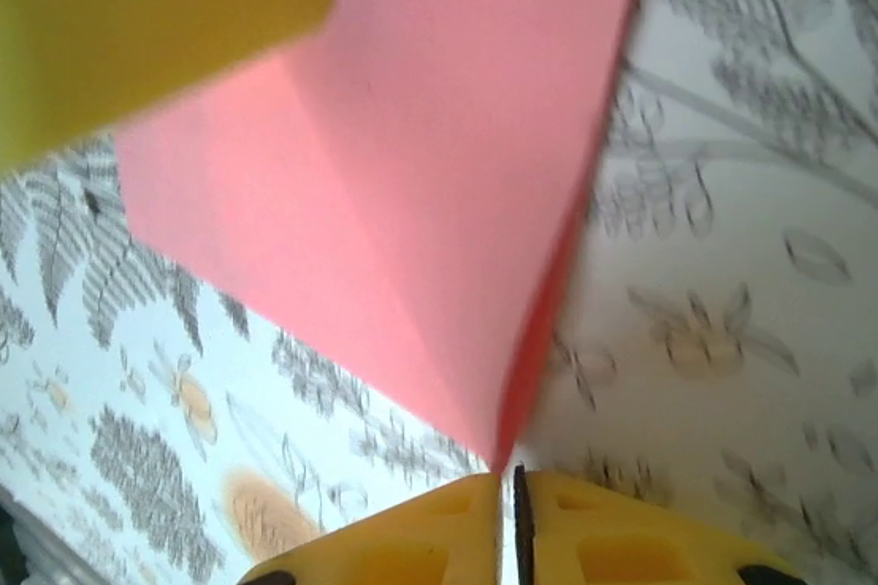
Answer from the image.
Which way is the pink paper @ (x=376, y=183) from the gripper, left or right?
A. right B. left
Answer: B.
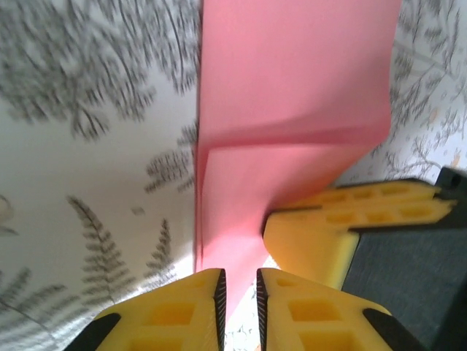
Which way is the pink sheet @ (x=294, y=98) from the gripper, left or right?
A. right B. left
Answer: A.
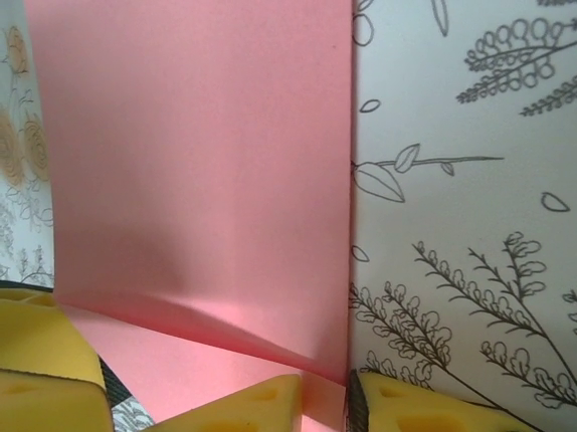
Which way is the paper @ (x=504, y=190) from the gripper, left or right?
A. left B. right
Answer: B.
